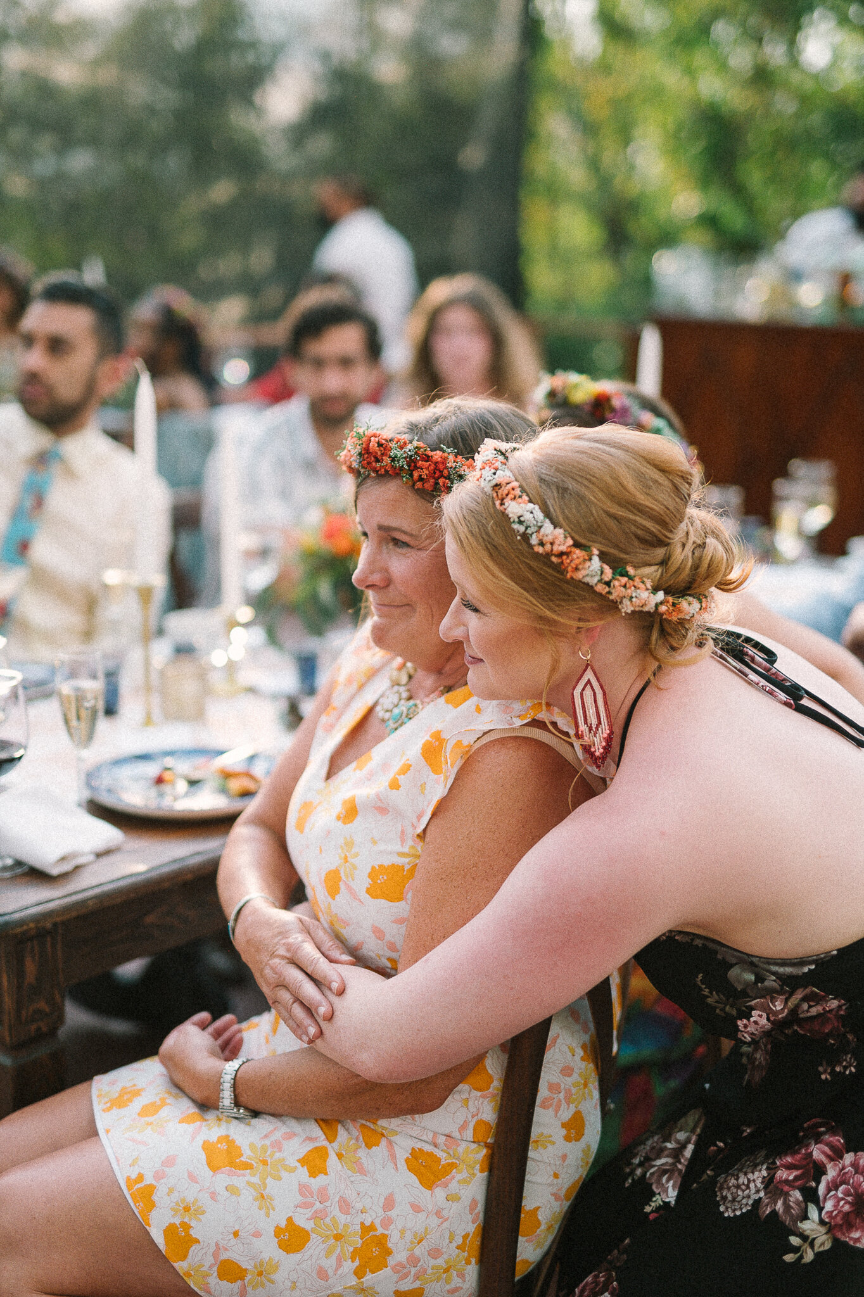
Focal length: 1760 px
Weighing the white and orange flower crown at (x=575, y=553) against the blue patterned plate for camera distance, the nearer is the white and orange flower crown.
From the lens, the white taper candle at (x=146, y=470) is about 1.9 m away.
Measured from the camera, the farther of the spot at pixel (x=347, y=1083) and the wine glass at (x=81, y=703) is the wine glass at (x=81, y=703).
